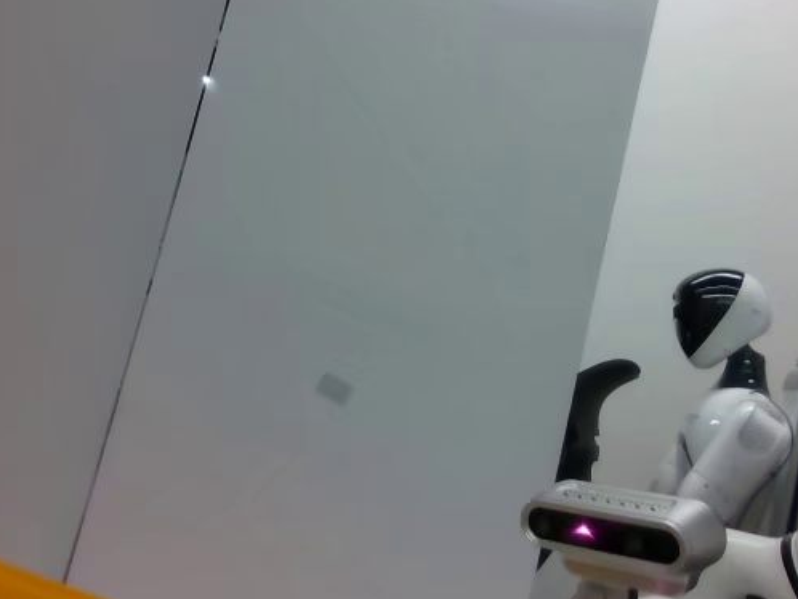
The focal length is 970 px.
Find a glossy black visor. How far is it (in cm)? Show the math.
Location: (707, 309)
Opposite edges: (676, 332), (725, 269)
Apparent size = √((725 - 676)² + (332 - 269)²) = 80 px
Real size ≈ 16.7 cm
Distance = focal length · real size / apparent size = 970 · 16.7 / 80 = 202.5 cm
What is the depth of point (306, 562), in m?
0.862
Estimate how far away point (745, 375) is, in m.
2.006
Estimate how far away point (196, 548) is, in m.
0.881
